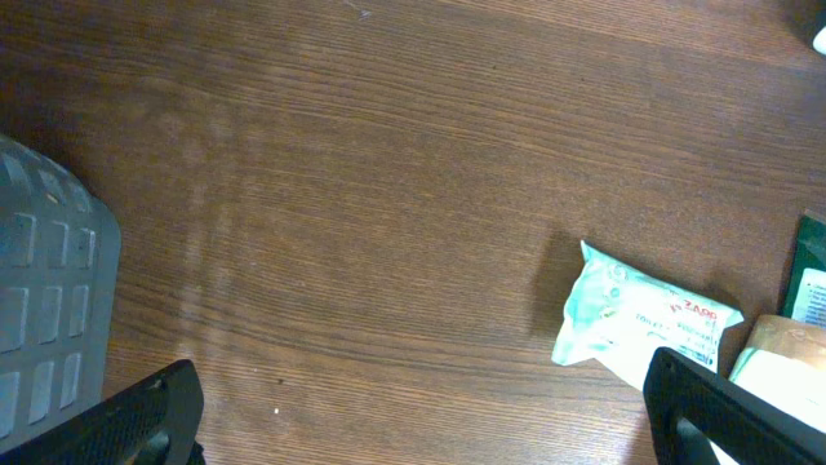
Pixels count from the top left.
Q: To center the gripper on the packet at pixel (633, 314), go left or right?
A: I'm going with right.
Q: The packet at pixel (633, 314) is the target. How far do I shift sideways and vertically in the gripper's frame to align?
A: It's 139 mm to the right and 89 mm down.
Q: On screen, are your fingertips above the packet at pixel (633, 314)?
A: No.
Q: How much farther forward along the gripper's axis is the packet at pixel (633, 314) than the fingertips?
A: The packet at pixel (633, 314) is 143 mm ahead.
